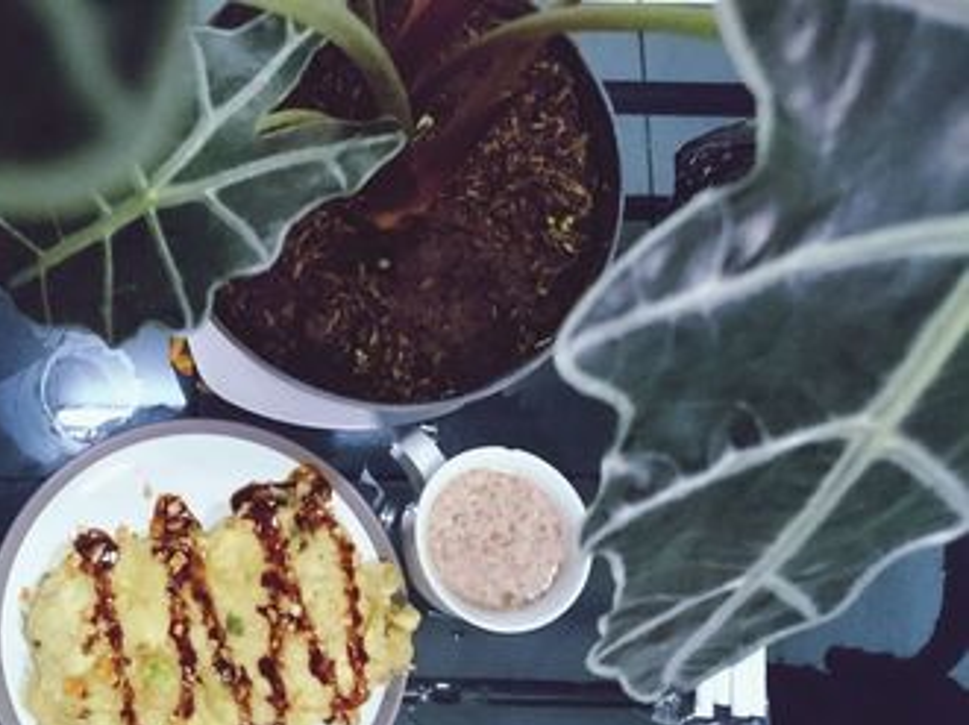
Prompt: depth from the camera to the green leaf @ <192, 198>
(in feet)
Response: 3.2

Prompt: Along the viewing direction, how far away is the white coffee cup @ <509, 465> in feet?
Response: 4.0

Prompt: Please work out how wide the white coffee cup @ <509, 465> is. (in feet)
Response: 0.3

